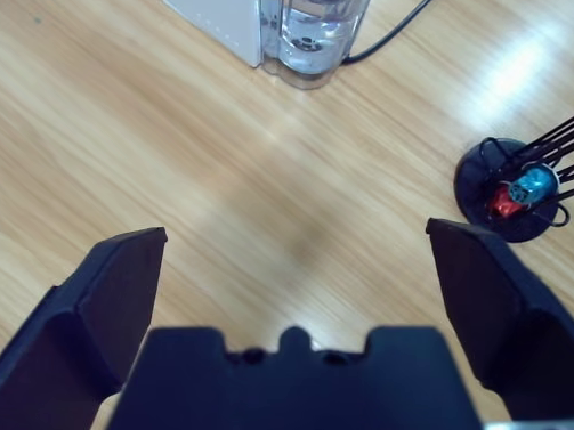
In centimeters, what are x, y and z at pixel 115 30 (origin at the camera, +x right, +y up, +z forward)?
(-17.6, 18.9, 36.8)

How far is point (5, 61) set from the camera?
0.351 metres

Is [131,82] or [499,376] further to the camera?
[131,82]

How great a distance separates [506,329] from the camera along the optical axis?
0.236 feet

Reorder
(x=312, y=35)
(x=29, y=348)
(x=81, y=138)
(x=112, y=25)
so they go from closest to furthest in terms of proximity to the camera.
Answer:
(x=29, y=348) < (x=312, y=35) < (x=81, y=138) < (x=112, y=25)

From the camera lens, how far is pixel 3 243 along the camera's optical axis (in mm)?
306

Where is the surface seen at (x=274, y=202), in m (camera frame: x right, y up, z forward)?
(-0.012, 0.012, 0.333)

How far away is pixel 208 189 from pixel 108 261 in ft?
0.829

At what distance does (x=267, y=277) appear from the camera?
0.314 m

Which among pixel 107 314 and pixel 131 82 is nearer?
pixel 107 314

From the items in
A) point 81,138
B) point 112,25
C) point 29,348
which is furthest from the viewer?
point 112,25

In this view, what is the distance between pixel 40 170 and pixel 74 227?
2.57 inches

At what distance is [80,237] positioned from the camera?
31.1 centimetres

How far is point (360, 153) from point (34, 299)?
331mm

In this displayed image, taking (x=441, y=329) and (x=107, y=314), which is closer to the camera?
(x=107, y=314)

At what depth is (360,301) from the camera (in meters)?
0.313

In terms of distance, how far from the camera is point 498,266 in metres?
0.078

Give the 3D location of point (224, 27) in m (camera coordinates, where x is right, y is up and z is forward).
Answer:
(-0.060, 0.179, 0.344)

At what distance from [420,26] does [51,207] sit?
0.425 meters

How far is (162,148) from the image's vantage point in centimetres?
33.9

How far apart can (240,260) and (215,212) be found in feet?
0.171

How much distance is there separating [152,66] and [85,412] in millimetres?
358

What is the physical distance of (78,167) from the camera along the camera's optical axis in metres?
0.328
